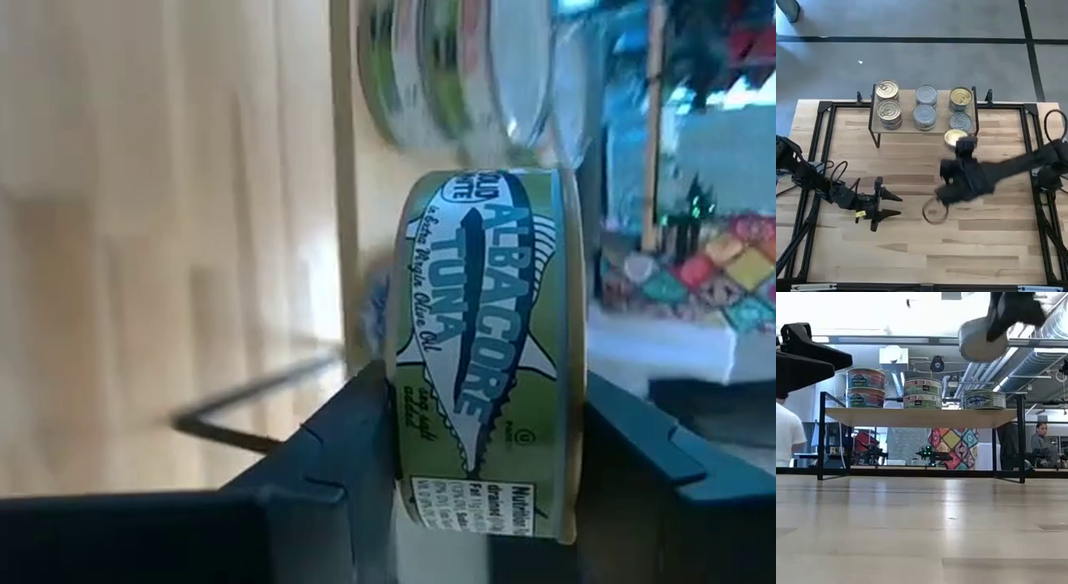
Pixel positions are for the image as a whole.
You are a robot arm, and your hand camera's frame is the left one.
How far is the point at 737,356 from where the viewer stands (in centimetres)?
388.0

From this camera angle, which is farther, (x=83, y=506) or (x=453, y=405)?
(x=453, y=405)

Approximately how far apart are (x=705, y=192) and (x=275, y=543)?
13.106ft

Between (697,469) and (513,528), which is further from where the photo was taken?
(513,528)

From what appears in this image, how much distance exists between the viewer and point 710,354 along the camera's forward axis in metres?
3.959

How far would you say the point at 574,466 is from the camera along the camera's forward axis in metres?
0.082

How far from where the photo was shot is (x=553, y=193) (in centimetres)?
8.8

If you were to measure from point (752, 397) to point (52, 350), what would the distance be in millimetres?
4543

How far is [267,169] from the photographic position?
398mm

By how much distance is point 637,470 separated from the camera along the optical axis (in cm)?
6.5

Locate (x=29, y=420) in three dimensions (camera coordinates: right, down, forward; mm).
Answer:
(-175, 63, 271)

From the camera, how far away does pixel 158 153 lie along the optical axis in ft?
1.064

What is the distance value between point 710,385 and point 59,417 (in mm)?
4568

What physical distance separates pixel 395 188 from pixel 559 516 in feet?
0.698

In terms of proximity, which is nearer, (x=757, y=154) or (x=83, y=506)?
(x=83, y=506)

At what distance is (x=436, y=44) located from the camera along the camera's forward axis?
0.717 ft

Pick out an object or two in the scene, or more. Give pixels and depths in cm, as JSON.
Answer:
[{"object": "green label wall", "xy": [461, 485], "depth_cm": 8.6}]

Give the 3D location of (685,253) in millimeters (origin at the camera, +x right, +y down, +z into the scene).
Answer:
(2139, -274, 3596)
